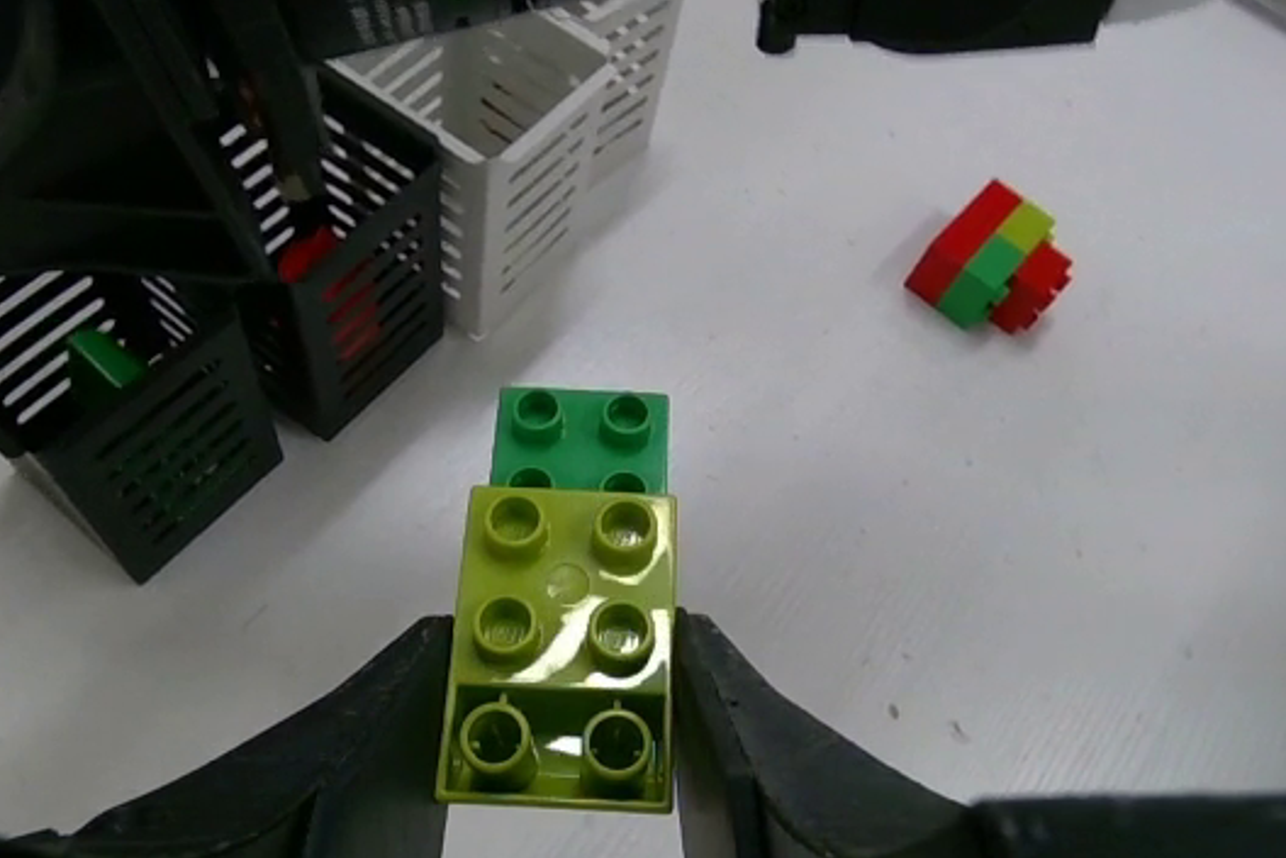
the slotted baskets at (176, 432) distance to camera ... 32 centimetres
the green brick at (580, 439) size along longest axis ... 3 centimetres
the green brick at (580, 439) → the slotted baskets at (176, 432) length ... 22 centimetres
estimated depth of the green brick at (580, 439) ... 15 centimetres
